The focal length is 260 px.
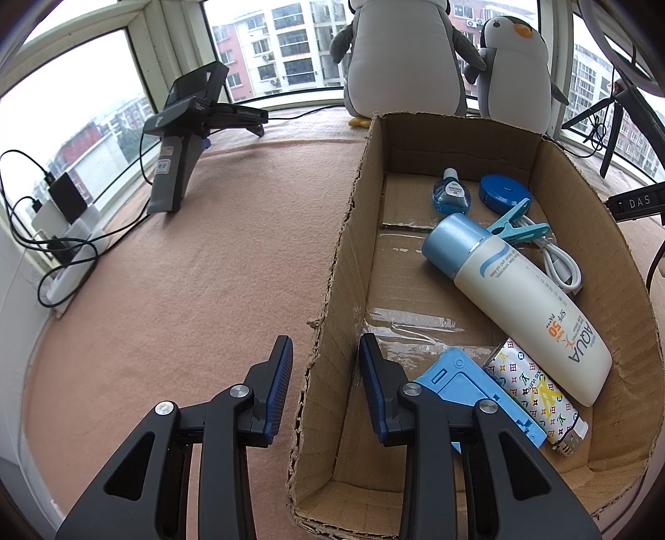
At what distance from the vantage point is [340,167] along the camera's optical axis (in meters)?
0.237

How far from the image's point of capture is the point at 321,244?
0.178 m

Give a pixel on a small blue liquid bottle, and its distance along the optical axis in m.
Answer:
(451, 193), 0.154 m

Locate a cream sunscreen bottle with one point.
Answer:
(528, 308)

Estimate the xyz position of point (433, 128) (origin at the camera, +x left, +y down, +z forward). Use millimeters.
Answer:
(-87, -124, 174)

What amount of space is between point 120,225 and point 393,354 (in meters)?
0.356

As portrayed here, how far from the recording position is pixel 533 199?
17.0 cm

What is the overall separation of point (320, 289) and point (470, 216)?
0.409ft

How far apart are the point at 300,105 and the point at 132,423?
501 millimetres

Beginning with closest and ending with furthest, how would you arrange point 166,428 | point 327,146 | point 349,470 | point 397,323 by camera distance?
1. point 166,428
2. point 349,470
3. point 397,323
4. point 327,146

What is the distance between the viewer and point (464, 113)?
262 millimetres

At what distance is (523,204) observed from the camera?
0.439ft

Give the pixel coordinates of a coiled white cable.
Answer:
[561, 262]

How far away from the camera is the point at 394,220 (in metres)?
0.177

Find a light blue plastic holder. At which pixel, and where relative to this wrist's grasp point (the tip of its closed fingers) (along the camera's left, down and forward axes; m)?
(470, 386), offset (-0.064, 0.014, -0.035)

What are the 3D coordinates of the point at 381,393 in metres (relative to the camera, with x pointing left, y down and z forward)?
(-0.018, 0.038, 0.078)

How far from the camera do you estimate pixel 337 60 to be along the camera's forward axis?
0.267 metres

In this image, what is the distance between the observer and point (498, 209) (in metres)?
0.161

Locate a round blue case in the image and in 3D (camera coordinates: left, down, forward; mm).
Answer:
(503, 193), at (-137, -66, 159)

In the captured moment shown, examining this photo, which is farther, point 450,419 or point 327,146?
point 327,146

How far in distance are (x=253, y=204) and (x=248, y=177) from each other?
2.25 inches

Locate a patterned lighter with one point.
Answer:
(536, 395)

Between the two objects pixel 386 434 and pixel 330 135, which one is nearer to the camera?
pixel 386 434
